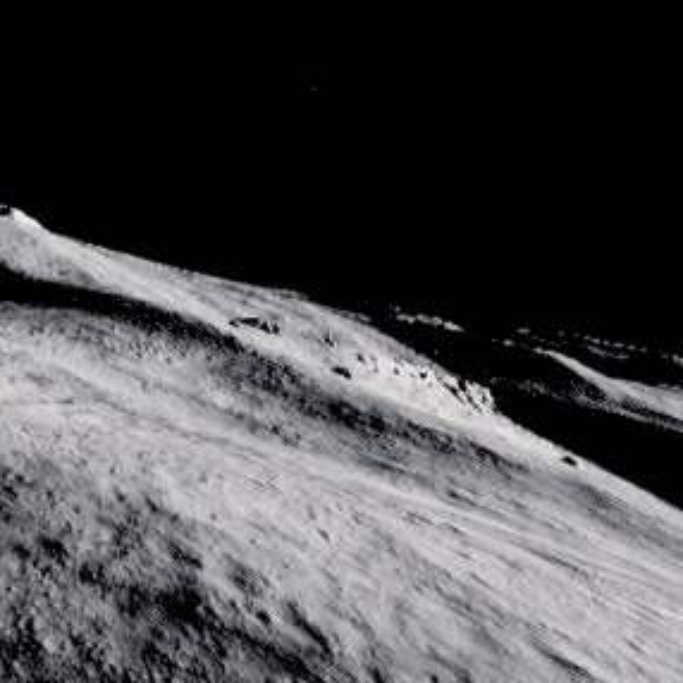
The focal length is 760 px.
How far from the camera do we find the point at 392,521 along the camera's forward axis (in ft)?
69.2

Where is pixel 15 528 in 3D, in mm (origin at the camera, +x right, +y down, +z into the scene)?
(-5051, 2868, 12007)

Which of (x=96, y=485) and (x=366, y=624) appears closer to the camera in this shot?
(x=366, y=624)

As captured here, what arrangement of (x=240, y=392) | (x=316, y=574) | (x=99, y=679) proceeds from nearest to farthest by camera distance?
(x=99, y=679) → (x=316, y=574) → (x=240, y=392)

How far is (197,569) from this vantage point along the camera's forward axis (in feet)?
41.4

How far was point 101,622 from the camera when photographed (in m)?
10.2

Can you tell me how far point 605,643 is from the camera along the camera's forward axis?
1564cm

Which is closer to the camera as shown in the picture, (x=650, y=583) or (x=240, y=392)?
(x=650, y=583)

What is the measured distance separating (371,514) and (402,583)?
20.0 ft

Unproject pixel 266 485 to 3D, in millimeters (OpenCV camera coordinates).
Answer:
(-2016, 3752, 20528)

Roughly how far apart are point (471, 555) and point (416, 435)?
48.4 metres

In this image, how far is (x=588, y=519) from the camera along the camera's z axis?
55.6 metres

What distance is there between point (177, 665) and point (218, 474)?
1028 cm

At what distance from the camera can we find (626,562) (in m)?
43.7

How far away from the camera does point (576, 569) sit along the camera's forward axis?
2266cm

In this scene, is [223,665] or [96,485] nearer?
[223,665]

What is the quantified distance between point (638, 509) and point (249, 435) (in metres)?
34.5

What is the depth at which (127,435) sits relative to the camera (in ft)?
74.8

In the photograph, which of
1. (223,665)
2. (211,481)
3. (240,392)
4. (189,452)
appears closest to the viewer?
(223,665)

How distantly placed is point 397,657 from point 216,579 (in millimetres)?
3027

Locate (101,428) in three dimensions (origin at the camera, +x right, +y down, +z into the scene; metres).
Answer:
(-7.16, 2.55, 22.87)

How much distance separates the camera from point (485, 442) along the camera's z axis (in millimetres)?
73679

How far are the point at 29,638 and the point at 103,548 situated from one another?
2.85 metres
